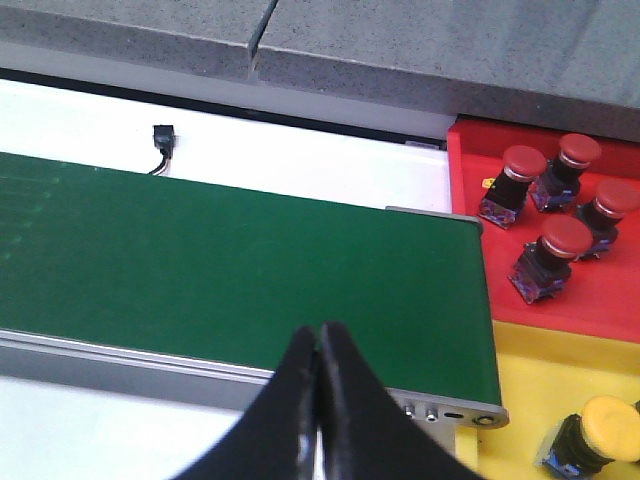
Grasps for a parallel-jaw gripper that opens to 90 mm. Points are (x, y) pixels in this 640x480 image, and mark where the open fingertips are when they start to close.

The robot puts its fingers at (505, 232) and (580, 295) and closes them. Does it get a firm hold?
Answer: Yes

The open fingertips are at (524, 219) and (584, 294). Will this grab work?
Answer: Yes

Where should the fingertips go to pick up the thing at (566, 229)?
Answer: [[518, 235], [587, 275]]

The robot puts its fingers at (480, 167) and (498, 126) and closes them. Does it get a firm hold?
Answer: No

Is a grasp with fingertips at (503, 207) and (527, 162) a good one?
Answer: Yes

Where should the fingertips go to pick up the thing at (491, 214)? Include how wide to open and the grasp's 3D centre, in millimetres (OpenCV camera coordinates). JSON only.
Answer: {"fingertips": [[481, 172], [545, 192]], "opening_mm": 59, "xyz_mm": [182, -42, 458]}

